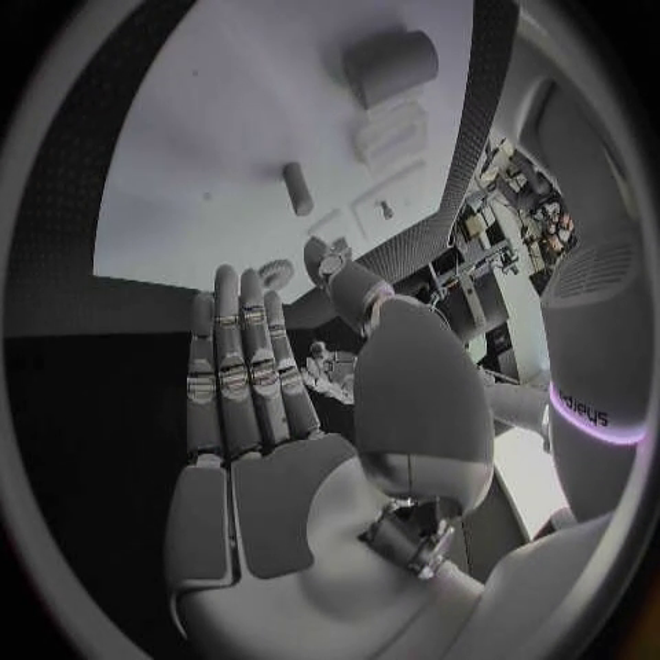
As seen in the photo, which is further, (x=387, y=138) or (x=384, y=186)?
(x=384, y=186)

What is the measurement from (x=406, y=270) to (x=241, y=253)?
610 mm

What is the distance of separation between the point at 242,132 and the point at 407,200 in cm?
25.3

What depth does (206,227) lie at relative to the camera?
0.156 meters

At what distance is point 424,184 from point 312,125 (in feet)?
0.667

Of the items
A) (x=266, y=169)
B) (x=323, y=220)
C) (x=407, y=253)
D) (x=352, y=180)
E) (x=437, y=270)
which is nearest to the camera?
(x=266, y=169)

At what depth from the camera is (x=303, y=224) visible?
228 millimetres

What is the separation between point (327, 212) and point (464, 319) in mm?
1312

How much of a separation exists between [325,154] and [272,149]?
5.2 cm

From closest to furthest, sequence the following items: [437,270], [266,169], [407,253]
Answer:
[266,169] → [407,253] → [437,270]

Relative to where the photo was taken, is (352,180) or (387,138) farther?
(352,180)

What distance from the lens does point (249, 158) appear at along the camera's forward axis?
4.67 inches

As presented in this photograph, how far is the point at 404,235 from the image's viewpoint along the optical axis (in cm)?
38.2

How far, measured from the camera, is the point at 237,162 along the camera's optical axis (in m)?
0.116

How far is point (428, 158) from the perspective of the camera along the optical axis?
0.181 meters

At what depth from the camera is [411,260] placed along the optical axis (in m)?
0.569

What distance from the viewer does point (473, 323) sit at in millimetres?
1052

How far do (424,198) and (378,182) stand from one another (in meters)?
0.125

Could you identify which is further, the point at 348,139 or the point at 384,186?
the point at 384,186

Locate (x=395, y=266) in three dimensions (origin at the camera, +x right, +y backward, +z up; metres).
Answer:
(0.225, -0.553, 0.161)

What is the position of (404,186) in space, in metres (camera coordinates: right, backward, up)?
(0.115, -0.221, 0.164)

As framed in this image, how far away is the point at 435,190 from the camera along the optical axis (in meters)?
0.249

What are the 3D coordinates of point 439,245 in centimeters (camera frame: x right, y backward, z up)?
(38.7, -53.1, 22.7)
